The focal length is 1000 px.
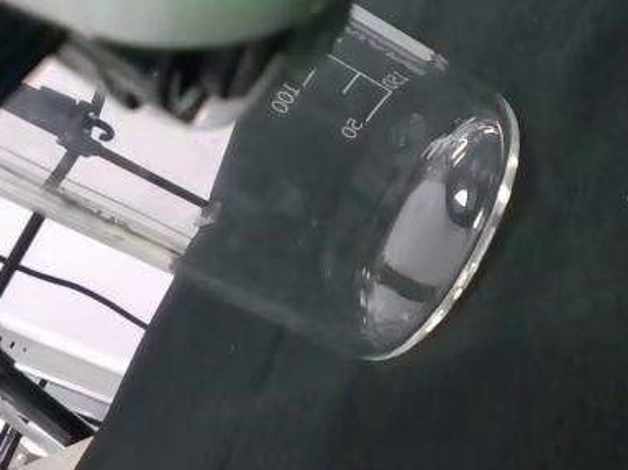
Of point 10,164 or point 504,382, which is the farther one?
point 10,164

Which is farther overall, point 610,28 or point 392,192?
point 392,192

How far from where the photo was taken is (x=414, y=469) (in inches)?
6.97

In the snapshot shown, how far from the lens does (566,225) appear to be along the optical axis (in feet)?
0.548

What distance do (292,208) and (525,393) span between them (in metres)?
0.082

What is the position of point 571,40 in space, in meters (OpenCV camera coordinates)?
(0.052, -0.040, 0.200)

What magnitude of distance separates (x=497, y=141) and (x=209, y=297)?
0.224 meters

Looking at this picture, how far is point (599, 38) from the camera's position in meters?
0.188

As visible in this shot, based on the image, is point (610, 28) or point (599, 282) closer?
point (599, 282)

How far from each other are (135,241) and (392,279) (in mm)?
57

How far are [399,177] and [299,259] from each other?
32mm

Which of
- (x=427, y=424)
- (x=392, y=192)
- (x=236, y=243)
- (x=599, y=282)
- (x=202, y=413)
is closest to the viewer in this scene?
(x=599, y=282)

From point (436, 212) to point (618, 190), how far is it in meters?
0.063

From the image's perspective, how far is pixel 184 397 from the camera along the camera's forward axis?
0.364 m

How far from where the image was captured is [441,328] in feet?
0.634

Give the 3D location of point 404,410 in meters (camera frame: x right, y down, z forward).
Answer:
(0.017, 0.034, 0.192)

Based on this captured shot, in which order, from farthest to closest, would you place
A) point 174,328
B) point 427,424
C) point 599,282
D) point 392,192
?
point 174,328
point 392,192
point 427,424
point 599,282

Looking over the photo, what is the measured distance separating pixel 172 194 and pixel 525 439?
0.089m

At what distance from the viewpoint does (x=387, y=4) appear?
361mm

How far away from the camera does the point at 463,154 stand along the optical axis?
215 millimetres

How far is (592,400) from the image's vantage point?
0.137 meters

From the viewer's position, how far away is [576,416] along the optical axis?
0.456 ft

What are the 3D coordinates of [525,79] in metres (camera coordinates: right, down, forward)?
(0.045, -0.034, 0.212)
